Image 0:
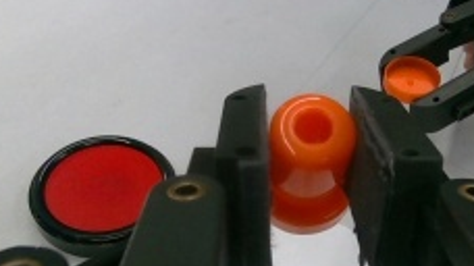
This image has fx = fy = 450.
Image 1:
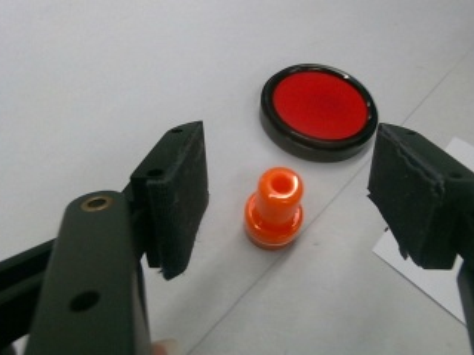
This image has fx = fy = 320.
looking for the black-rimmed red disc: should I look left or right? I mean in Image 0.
left

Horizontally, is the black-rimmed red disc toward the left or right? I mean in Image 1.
right

